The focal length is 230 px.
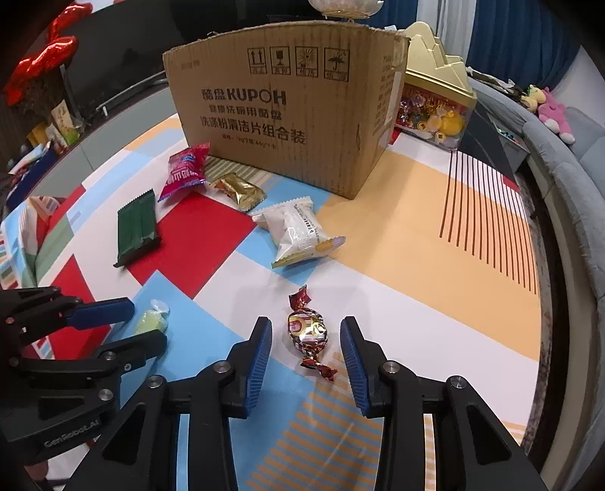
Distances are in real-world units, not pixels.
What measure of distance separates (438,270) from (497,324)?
2.82 inches

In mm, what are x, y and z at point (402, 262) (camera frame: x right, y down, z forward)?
(75, 2, 170)

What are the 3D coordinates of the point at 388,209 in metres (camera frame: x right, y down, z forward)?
(0.076, -0.046, 0.201)

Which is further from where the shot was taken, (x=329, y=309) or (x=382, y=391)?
(x=329, y=309)

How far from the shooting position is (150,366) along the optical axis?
12.3 centimetres

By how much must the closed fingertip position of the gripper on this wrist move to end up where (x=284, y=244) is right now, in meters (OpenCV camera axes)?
(-0.015, -0.046, 0.019)

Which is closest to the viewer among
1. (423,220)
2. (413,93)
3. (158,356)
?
(158,356)

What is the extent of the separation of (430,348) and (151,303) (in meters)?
0.199

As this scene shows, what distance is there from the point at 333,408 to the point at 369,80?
0.202 metres

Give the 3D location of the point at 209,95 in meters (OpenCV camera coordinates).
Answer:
(-0.095, -0.162, 0.173)

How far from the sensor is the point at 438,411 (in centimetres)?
6.2

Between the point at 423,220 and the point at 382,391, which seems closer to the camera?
the point at 382,391

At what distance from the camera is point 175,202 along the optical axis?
0.213 meters

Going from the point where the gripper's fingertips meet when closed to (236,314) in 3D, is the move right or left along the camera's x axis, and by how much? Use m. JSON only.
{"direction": "left", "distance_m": 0.047}

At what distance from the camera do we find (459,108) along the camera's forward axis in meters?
0.217

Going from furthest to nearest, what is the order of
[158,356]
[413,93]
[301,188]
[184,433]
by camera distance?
[413,93] → [301,188] → [158,356] → [184,433]

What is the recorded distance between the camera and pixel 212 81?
0.157 metres

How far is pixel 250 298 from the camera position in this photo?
0.508 ft

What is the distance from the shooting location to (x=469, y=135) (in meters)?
0.337

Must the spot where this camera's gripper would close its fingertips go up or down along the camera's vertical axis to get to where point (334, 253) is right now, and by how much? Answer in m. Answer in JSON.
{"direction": "up", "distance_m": 0.041}

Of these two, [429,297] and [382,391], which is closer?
[382,391]

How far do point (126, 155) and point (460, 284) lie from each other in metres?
0.522

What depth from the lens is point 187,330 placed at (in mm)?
140

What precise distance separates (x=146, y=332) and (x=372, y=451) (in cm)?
15.5

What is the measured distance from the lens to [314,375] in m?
0.126

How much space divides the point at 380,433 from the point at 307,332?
0.257 feet

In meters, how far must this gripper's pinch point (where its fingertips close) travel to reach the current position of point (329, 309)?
0.025
